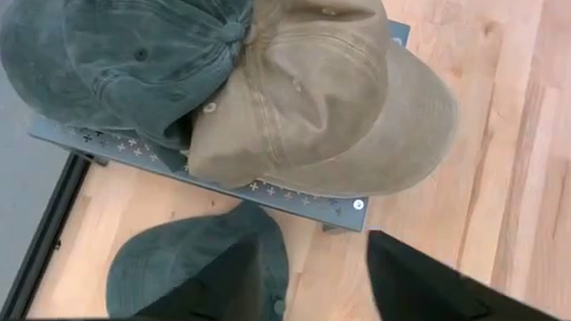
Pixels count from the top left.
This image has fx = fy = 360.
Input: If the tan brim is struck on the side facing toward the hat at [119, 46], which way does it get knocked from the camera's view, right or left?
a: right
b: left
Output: a: right
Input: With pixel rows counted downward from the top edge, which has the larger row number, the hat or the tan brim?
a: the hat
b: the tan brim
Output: b: the tan brim
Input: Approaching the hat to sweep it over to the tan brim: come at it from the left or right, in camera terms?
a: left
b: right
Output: a: left
